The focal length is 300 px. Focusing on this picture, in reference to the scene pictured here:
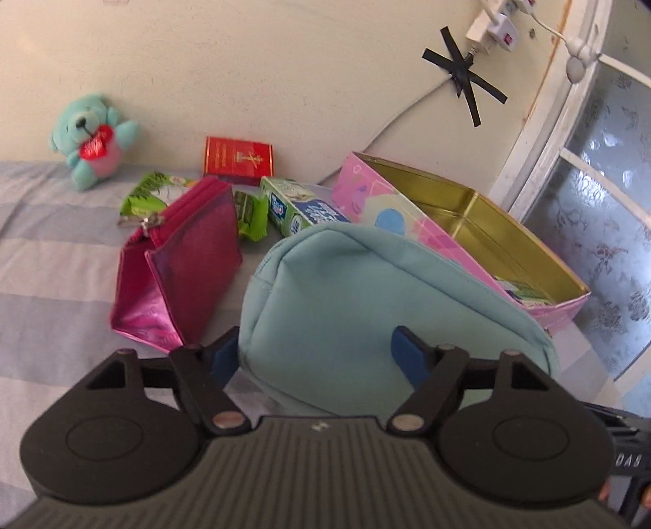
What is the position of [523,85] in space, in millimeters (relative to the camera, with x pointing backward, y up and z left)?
(-424, 355, -411)

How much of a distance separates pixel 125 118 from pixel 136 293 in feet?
0.875

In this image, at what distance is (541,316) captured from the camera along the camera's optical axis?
203mm

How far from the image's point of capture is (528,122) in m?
0.481

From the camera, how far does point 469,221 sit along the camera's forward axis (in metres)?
0.522

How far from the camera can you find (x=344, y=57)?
0.320 m

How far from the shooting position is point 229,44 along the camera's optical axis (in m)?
0.265

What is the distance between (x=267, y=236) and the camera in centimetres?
26.5

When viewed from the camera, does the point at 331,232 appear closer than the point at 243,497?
No

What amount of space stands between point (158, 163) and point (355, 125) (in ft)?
0.878

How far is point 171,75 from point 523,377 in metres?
0.386

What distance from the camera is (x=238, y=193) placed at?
275 mm

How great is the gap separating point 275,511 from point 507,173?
0.700 m

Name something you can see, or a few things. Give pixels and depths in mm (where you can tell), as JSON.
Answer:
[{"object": "tissue pack", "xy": [301, 207], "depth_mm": 238}, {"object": "red box", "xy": [238, 161], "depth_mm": 333}, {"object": "light teal zip pouch", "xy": [366, 293], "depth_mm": 136}, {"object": "open pink biscuit tin", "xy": [407, 227], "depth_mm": 269}, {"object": "window", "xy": [601, 203]}, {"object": "magenta pouch", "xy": [183, 277], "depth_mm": 135}]

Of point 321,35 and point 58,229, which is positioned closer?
point 58,229

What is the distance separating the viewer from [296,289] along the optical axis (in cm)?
13.0

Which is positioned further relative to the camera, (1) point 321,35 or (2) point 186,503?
(1) point 321,35

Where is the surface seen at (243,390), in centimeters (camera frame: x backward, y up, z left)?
(-14.5, -6.6, 3.9)
